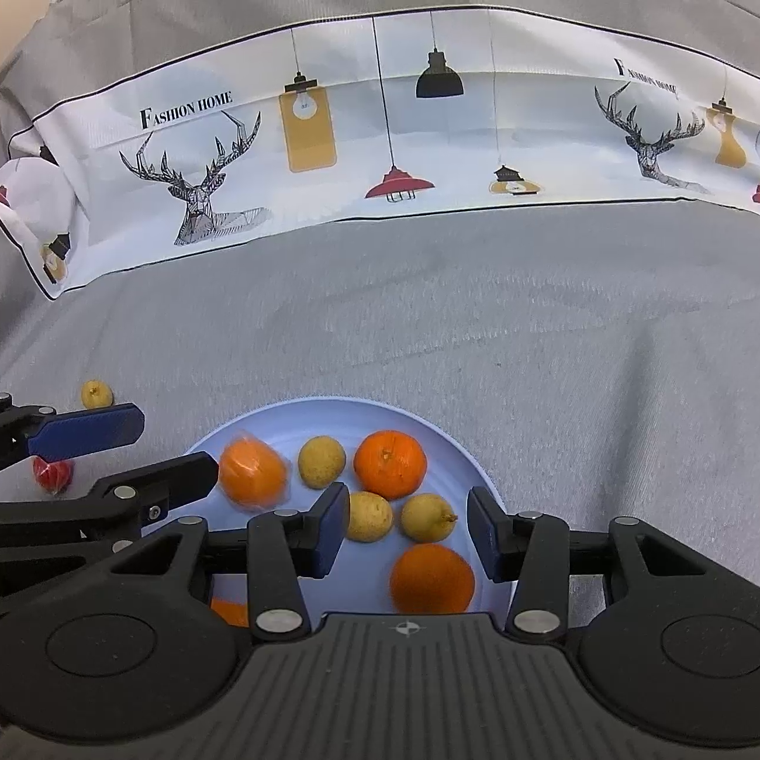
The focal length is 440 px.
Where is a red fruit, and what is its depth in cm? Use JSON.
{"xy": [54, 476], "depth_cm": 23.2}
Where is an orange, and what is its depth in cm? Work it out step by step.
Pixel: (389, 463)
Edges: (356, 450), (423, 477)
Apparent size = sqrt((423 - 356)**2 + (477 - 450)**2) = 72 px
Real size ~ 3.8 cm
Depth = focal length * real size / apparent size = 440 * 3.8 / 72 = 23.2 cm
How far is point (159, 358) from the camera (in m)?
0.33
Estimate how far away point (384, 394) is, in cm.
29.3
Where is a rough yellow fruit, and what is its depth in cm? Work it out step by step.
Pixel: (320, 460)
Edges: (302, 479), (338, 442)
Apparent size = sqrt((338 - 302)**2 + (479 - 442)**2) = 52 px
Real size ~ 2.9 cm
Depth = focal length * real size / apparent size = 440 * 2.9 / 52 = 24.5 cm
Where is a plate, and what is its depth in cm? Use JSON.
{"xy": [356, 584], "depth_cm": 20.7}
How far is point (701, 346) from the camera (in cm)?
30.3
